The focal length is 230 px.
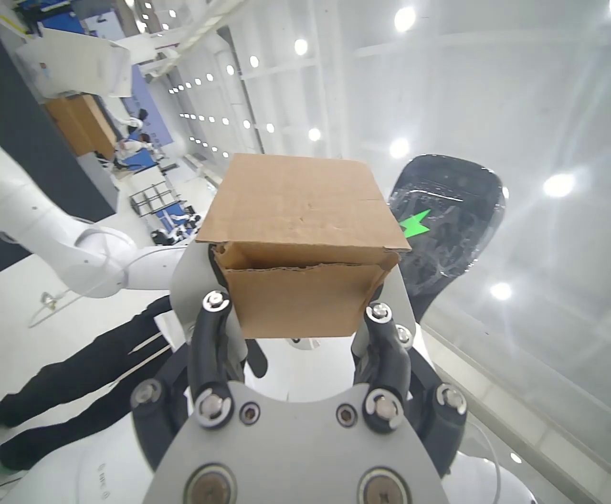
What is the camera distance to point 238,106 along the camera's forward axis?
7274 mm

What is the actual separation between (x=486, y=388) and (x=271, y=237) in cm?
914.2

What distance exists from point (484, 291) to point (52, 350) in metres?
8.391

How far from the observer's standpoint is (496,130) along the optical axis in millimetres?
4720

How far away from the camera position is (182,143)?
24.521 feet

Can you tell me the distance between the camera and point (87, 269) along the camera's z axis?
37.3 centimetres

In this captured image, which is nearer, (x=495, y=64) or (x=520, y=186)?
(x=495, y=64)

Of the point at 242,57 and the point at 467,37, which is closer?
the point at 467,37

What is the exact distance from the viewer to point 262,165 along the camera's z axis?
4.98 inches

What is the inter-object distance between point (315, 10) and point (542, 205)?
7063 mm

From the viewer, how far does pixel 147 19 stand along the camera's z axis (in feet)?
17.541

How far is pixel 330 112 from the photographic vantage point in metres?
6.712

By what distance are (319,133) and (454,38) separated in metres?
3.904

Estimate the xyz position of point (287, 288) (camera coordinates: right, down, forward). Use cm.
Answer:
(-0.5, 1.5, 10.3)

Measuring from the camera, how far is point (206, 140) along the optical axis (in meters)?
7.882

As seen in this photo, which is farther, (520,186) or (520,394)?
(520,394)

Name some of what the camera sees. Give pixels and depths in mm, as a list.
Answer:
- carton [299,210]: 99 mm

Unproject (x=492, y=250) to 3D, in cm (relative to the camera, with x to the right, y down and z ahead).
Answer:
(502.2, -11.4, 567.1)
